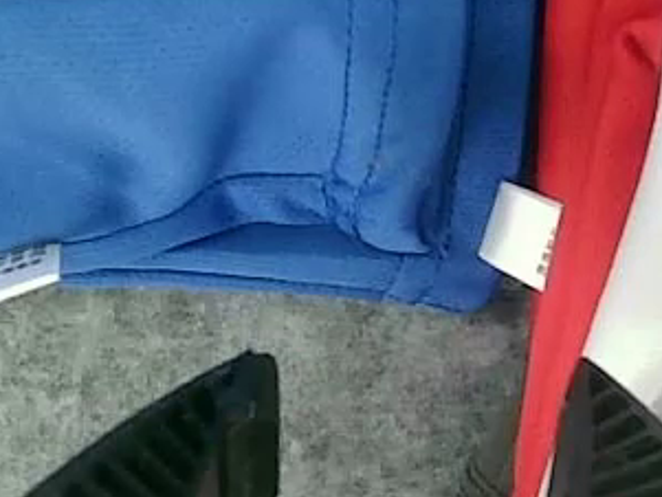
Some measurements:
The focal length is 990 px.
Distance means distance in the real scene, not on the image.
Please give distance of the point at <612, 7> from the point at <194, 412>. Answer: About 88 millimetres
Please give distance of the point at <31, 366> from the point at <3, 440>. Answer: About 18 millimetres
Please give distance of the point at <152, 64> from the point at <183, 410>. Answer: About 66 millimetres
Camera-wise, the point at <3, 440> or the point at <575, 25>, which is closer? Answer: The point at <575, 25>
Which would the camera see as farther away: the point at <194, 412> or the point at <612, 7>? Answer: The point at <612, 7>
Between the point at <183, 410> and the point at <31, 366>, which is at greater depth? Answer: The point at <31, 366>
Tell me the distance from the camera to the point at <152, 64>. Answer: About 160 millimetres
